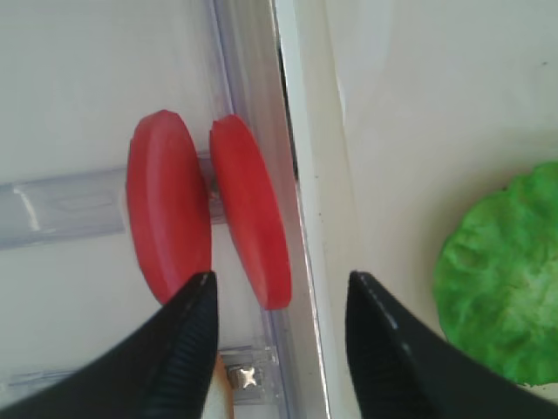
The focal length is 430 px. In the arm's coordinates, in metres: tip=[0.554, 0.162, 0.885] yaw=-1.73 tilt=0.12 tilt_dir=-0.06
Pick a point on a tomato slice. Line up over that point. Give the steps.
Tomato slice: pixel (248, 198)
Spot straight below the gripper: (283, 260)
Offset right in the image ≈ -0.011 m
Offset up in the image ≈ 0.019 m
Image right, in the arm's axes = (cos(yaw), sin(yaw)) = (cos(-1.73), sin(-1.73)) = (-0.159, -0.987)
Image up, in the arm's axes = (-sin(yaw), cos(yaw)) = (0.987, -0.159)
Move = offset right × image right + offset up × image up = -0.011 × (-0.159, -0.987) + 0.019 × (0.987, -0.159) = (0.021, 0.008) m
New position = tip + move = (0.554, 0.162) + (0.021, 0.008) = (0.575, 0.170) m
Length of the move = √(0.021² + 0.008²) = 0.022 m
Lined up before the move (within 0.02 m)? 0.022 ≥ 0.02, so no
